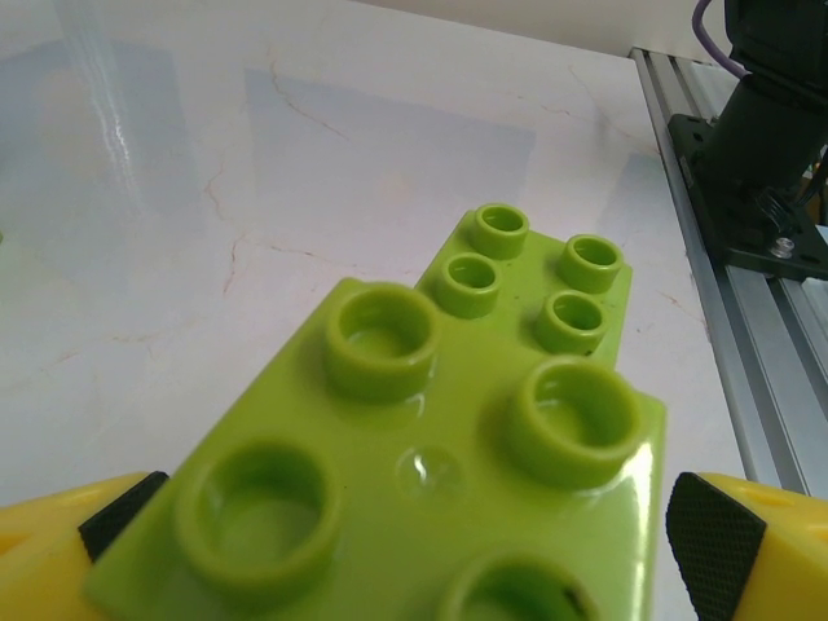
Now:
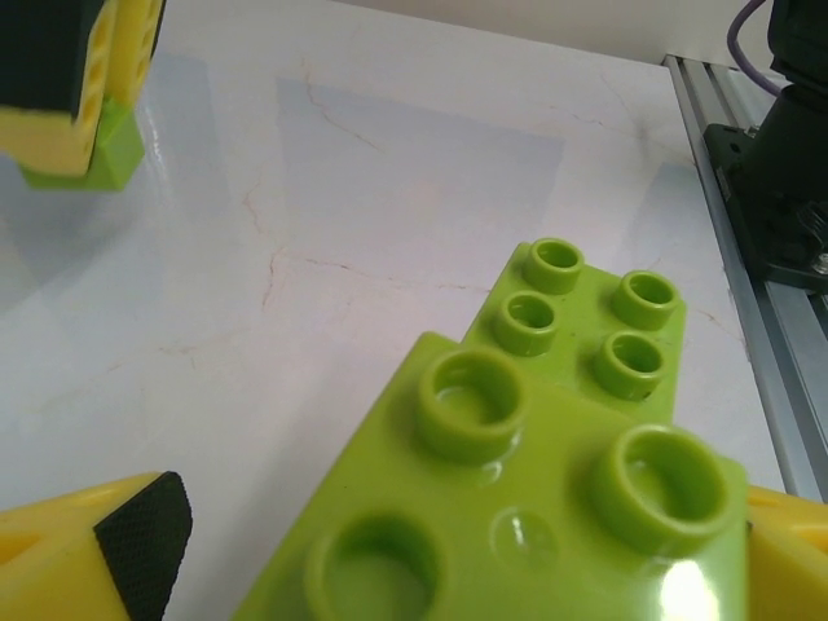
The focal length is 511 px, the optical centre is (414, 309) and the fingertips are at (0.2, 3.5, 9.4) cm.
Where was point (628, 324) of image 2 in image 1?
[572, 287]
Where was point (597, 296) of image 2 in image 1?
[542, 261]
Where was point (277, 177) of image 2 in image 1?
[241, 165]
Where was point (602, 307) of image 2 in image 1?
[547, 271]
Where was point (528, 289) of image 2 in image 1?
[471, 252]
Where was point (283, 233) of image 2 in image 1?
[246, 220]
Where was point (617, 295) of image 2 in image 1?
[563, 260]
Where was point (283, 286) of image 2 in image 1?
[245, 273]
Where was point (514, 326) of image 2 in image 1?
[454, 287]
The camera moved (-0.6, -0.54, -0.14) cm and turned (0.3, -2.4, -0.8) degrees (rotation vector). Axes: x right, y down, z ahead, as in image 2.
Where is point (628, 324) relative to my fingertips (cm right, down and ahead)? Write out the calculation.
Match in image 1: (572, 287)
Lens distortion: small
Without the rotation = (572, 287) rotated by (-0.3, 2.4, 0.8) degrees = (596, 292)
Parallax in x = 596 - 628 = -32 px
Pixels from centre = 596 - 414 = 182 px
Depth = (focal length · move right - pixels from centre · move ahead) / parallax = (511 · (-0.6) - 182 · (-0.14)) / (-32) = (-306.6 - (-25.48)) / (-32) = -281.12 / (-32) = 8.8 cm
Right of the camera = (x - centre x) · depth / focal length = (628 - 414) · 8.8 / 511 = 3.7 cm
Down from the camera = (y - centre y) · depth / focal length = (324 - 309) · 8.8 / 511 = 0.3 cm
Offset = (right, down, depth) - fingertips = (3.7, 0.3, 8.8) - (0.2, 3.5, 9.4) = (3.5, -3.2, -0.6) cm
Would the fingertips close on that exact spot? no
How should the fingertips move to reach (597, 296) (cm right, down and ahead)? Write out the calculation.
Match in image 1: (542, 261)
Lens distortion: small
Without the rotation = (542, 261) rotated by (-0.3, 2.4, 0.8) degrees = (566, 265)
Parallax in x = 566 - 597 = -31 px
Pixels from centre = 566 - 414 = 152 px
Depth = (focal length · move right - pixels from centre · move ahead) / parallax = (511 · (-0.6) - 152 · (-0.14)) / (-31) = (-306.6 - (-21.28)) / (-31) = -285.32 / (-31) = 9.2 cm
Right of the camera = (x - centre x) · depth / focal length = (597 - 414) · 9.2 / 511 = 3.3 cm
Down from the camera = (y - centre y) · depth / focal length = (296 - 309) · 9.2 / 511 = -0.2 cm
Offset = (right, down, depth) - fingertips = (3.3, -0.2, 9.2) - (0.2, 3.5, 9.4) = (3.1, -3.7, -0.2) cm
Would the fingertips close on that exact spot? no
